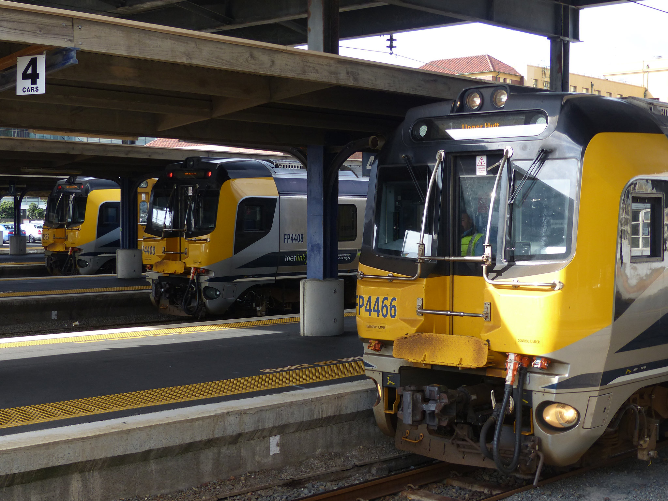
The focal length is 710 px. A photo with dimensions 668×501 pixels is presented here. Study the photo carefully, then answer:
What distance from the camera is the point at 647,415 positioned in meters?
6.48

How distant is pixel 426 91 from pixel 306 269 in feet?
25.3

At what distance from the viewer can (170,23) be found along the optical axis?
14789mm

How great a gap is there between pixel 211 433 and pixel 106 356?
351cm

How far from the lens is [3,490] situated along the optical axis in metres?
5.16

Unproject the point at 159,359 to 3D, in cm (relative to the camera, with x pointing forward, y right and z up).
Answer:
(905, -224, -140)

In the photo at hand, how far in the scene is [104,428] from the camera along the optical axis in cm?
566

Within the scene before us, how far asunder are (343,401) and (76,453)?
268 cm

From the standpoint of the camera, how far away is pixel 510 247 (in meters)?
5.61

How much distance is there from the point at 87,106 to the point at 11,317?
8.64 m

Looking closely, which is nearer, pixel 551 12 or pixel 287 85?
pixel 287 85

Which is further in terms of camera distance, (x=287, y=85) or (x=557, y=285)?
(x=287, y=85)

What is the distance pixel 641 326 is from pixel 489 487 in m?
1.92

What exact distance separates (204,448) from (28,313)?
36.2ft

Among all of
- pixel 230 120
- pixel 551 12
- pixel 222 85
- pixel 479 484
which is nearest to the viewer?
pixel 479 484

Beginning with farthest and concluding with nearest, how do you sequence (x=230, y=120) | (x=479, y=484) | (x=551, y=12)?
(x=551, y=12) → (x=230, y=120) → (x=479, y=484)

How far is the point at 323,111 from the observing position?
31.9 ft

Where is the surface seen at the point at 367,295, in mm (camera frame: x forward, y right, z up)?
(6402, 306, -407)

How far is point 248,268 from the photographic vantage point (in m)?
14.9

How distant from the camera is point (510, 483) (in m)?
6.33

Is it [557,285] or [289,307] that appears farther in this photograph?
[289,307]

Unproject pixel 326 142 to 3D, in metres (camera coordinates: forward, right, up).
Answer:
(10.59, -0.12, 1.62)

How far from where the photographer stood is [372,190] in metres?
6.67
